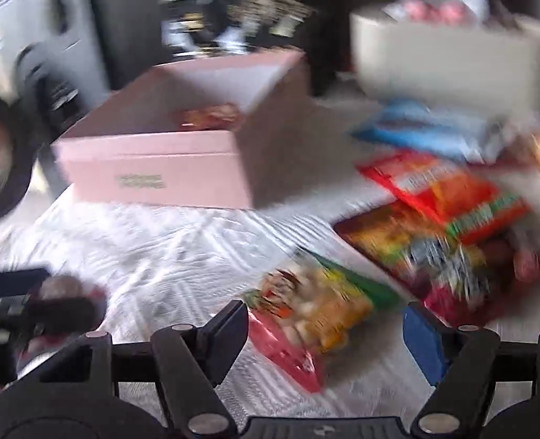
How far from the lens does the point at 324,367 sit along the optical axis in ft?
0.595

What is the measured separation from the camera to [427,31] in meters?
0.343

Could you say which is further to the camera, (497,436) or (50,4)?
(50,4)

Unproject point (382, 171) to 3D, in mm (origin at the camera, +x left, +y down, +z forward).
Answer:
(-90, -39, 306)

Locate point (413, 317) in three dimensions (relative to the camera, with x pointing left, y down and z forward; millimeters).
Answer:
(-42, 30, 109)

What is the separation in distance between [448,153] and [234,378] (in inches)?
9.51

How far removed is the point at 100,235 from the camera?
0.320 metres

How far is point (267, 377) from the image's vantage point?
0.190 metres

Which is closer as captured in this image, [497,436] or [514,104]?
[497,436]

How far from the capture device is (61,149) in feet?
1.092

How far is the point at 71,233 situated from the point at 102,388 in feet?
0.980

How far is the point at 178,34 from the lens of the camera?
50.3 cm

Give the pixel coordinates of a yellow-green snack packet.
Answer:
(314,308)

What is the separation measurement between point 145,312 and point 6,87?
4.278 feet

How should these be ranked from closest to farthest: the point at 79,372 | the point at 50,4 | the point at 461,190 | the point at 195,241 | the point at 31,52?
the point at 79,372 < the point at 461,190 < the point at 195,241 < the point at 50,4 < the point at 31,52

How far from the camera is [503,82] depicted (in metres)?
0.337

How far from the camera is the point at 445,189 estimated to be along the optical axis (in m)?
0.257

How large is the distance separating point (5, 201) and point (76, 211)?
110.2 cm
